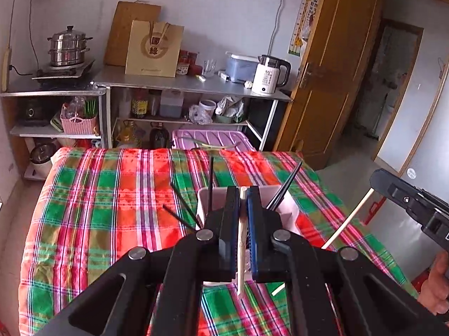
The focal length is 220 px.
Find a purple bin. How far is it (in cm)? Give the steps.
Location: (212, 140)
Edge pixels: (172, 138), (249, 141)
Size in the image = sqrt((249 - 172)^2 + (141 - 138)^2) = 77 px
Physical size: about 54.5 cm
Distance from the camera = focal length * physical size / size in the image = 220 * 54.5 / 77 = 155.7 cm
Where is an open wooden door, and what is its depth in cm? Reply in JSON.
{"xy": [335, 58], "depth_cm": 142.8}
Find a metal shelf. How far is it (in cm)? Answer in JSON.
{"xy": [190, 87], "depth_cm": 115.1}
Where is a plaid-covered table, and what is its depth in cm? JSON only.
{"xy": [105, 206], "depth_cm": 36.1}
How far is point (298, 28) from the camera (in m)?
1.650
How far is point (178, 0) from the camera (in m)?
1.219
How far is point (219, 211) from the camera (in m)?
0.097
